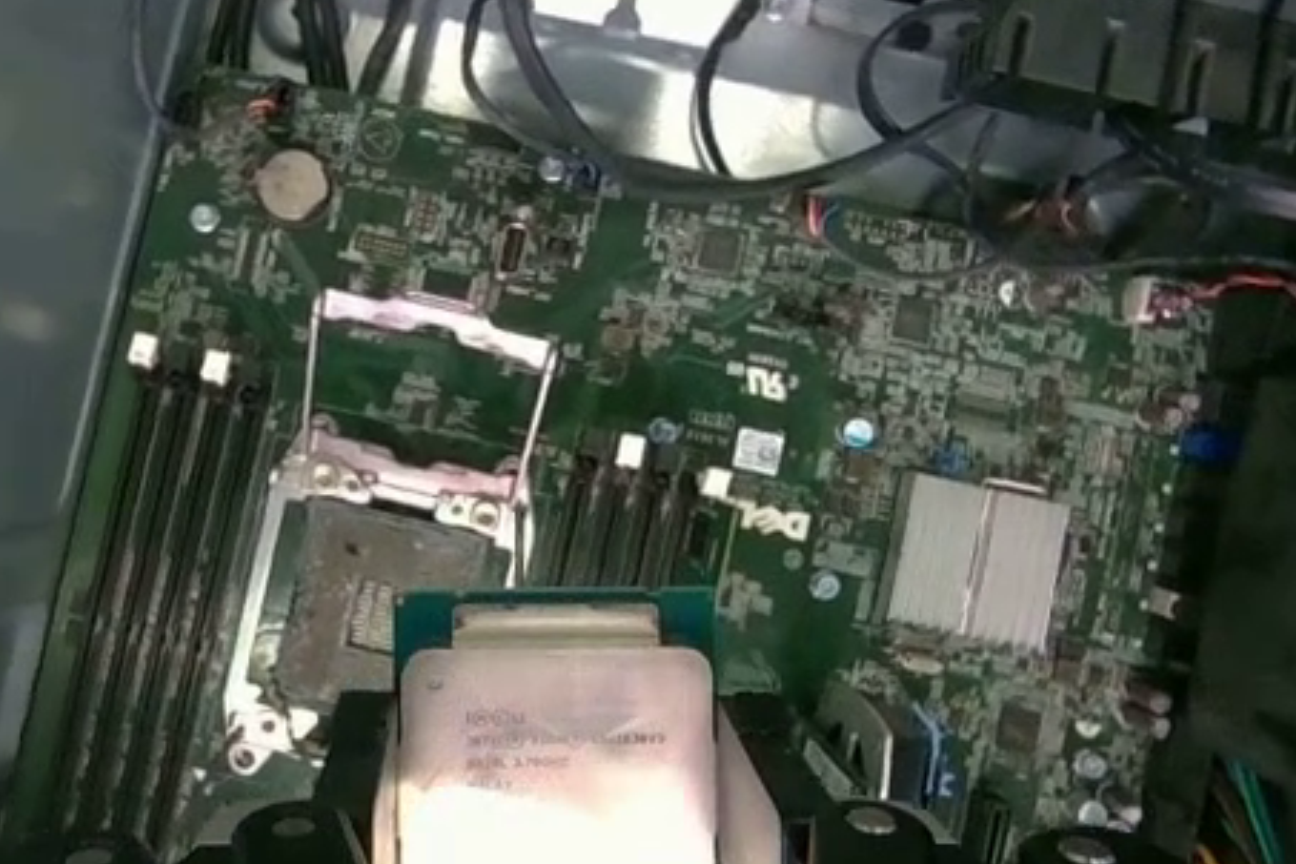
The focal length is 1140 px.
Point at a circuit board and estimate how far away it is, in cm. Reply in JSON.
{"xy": [911, 470], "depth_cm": 31.9}
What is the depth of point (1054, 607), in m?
0.318
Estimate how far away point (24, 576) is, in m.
0.301
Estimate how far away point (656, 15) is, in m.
0.247
